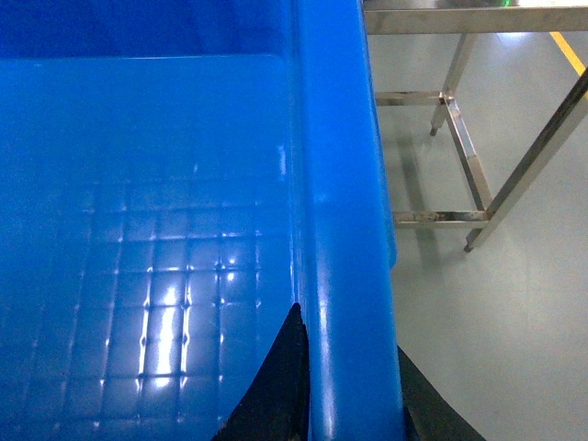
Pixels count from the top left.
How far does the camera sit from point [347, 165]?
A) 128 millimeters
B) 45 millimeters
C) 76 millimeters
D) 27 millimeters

C) 76 millimeters

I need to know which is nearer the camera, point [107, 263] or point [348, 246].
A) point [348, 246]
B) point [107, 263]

A) point [348, 246]

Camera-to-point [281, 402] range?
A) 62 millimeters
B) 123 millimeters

A) 62 millimeters

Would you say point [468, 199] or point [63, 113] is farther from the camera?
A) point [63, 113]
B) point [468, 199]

B) point [468, 199]

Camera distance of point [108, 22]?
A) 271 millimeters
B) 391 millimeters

A) 271 millimeters

